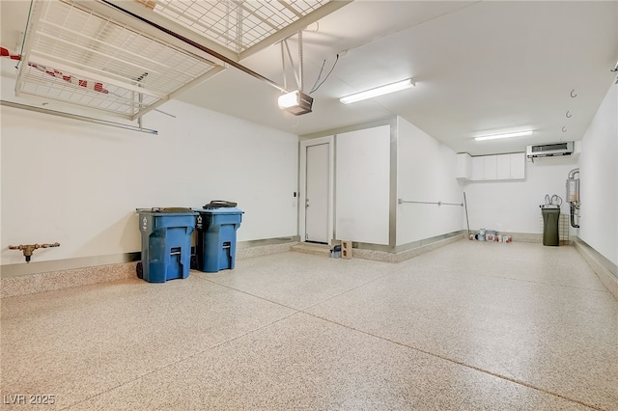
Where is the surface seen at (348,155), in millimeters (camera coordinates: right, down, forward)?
(779, -991, 5309)

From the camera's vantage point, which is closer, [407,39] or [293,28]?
[293,28]

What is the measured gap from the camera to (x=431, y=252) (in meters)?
5.84

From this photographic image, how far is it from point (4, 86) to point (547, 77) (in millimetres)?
5975

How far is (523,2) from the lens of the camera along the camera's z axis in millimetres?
2033

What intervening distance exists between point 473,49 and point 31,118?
4.60m

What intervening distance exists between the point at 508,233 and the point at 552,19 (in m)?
7.42

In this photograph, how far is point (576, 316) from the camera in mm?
2283

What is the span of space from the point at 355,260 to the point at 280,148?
278 cm

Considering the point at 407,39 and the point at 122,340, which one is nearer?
the point at 122,340

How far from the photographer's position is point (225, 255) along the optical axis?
3.95 metres

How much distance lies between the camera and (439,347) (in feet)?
5.73

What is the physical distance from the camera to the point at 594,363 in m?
1.58

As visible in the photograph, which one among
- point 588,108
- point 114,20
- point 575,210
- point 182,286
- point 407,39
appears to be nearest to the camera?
point 114,20

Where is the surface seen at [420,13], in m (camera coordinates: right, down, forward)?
(0.89, -1.54, 2.12)

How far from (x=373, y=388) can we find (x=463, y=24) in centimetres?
283

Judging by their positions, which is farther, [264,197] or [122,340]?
[264,197]

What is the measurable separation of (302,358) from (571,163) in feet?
30.2

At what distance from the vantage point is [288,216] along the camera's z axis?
18.9 ft

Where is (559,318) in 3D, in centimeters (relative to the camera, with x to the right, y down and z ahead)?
(210, 95, 224)

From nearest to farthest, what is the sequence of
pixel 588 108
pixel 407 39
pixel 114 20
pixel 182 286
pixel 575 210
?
pixel 114 20, pixel 407 39, pixel 182 286, pixel 588 108, pixel 575 210

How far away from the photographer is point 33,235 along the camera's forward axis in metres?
2.78

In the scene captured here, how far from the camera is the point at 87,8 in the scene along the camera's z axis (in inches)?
66.3
